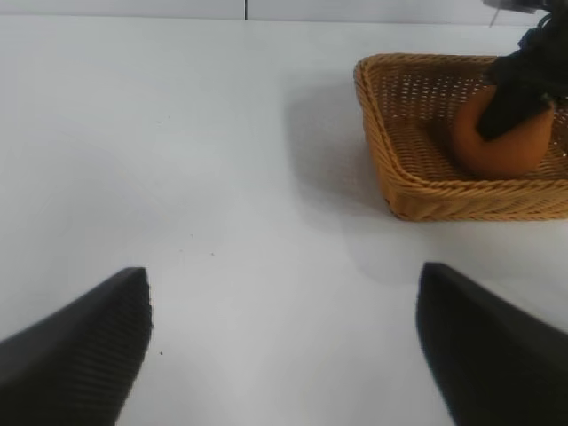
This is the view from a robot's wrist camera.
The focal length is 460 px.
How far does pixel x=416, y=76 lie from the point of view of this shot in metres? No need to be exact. 0.50 m
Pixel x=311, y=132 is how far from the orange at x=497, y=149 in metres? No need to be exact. 0.19 m
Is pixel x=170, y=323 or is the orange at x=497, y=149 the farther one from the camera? The orange at x=497, y=149
